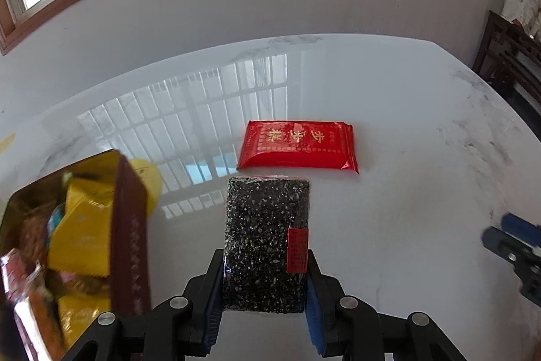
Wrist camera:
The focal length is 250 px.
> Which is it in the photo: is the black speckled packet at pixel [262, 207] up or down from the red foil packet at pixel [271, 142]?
Down
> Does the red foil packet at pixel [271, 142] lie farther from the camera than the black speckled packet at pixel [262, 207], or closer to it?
Farther
